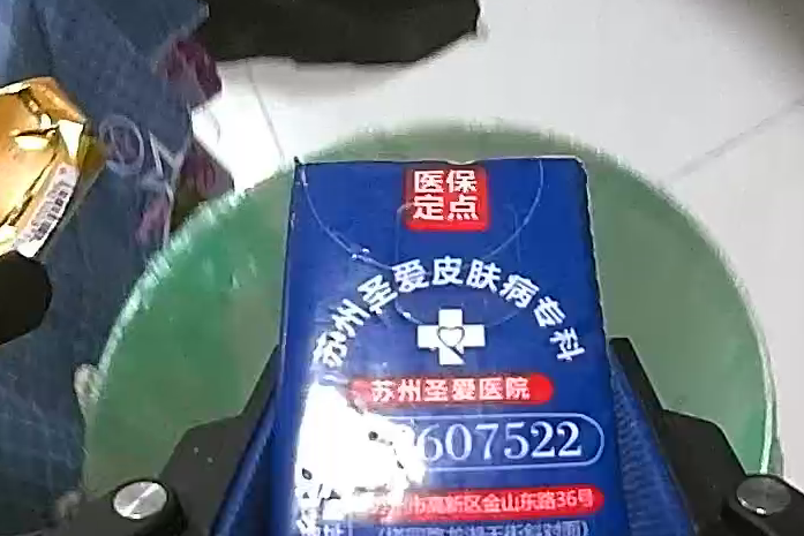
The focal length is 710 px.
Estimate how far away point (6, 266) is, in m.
0.126
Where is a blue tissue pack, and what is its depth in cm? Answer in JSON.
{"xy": [444, 459], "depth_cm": 8.8}
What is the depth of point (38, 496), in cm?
24.0
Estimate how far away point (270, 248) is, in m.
0.296
